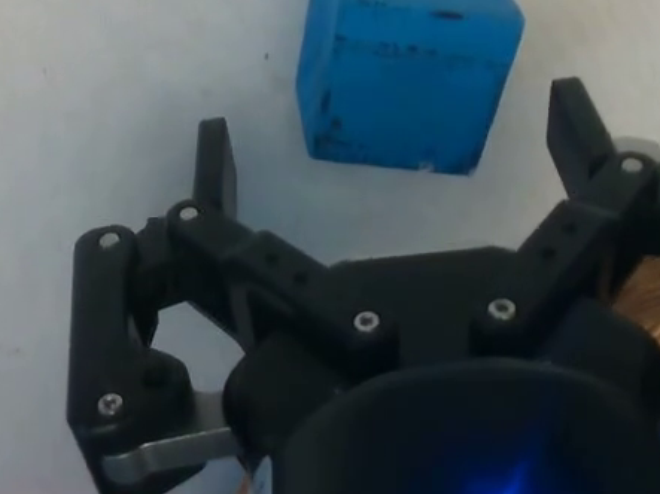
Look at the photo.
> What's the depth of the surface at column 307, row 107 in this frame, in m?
0.264
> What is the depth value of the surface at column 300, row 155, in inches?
12.3
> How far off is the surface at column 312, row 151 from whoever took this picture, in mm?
256
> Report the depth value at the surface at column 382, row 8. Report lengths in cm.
23.1
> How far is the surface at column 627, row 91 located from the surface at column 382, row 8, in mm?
118
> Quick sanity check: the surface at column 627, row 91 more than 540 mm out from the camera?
no
